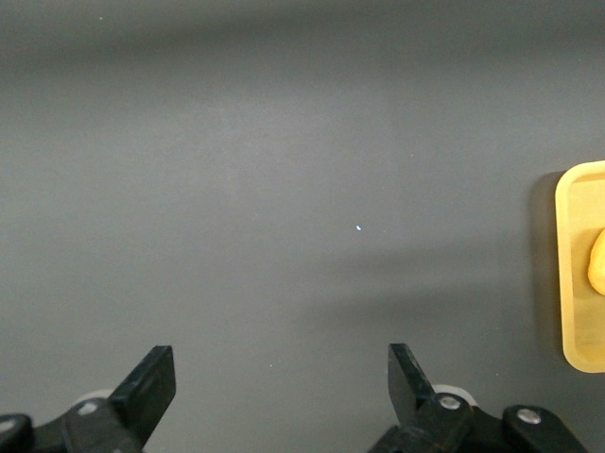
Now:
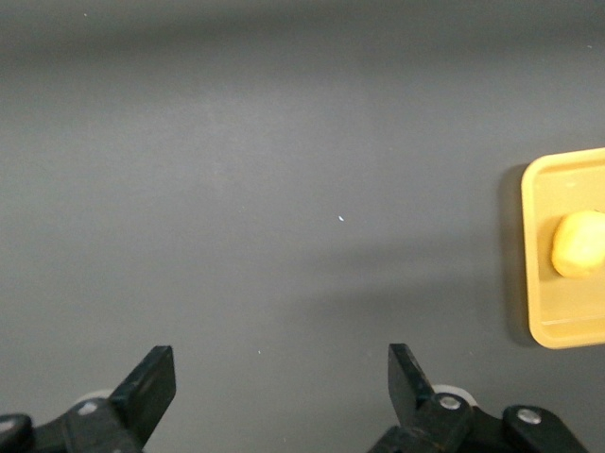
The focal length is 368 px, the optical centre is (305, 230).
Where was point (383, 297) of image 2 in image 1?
[402, 311]
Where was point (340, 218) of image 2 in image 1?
[358, 227]
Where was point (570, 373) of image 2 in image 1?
out of view
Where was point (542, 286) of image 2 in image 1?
[576, 303]
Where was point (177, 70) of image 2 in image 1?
[191, 73]
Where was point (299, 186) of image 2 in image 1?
[315, 193]
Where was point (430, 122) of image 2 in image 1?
[455, 126]
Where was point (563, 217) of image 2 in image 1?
[602, 230]
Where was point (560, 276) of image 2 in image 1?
[597, 293]
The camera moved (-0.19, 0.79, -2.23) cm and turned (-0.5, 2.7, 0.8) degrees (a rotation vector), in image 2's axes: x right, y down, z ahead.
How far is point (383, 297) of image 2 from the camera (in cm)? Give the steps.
In image 1: (402, 311)
Lens distortion: small
With the camera's turn undone = (402, 311) rotated by (0.5, -2.7, -0.8) degrees = (385, 306)
Parallax in y = 306 - 297 = 9 px, too small to triangulate
Estimated depth ≈ 51.8 cm
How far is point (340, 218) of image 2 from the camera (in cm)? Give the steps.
In image 1: (358, 227)
Lens distortion: small
With the camera's turn undone = (358, 227) rotated by (0.5, -2.7, -0.8) degrees = (340, 223)
Parallax in y = 223 - 218 = 5 px, too small to triangulate
Estimated depth ≈ 50.4 cm
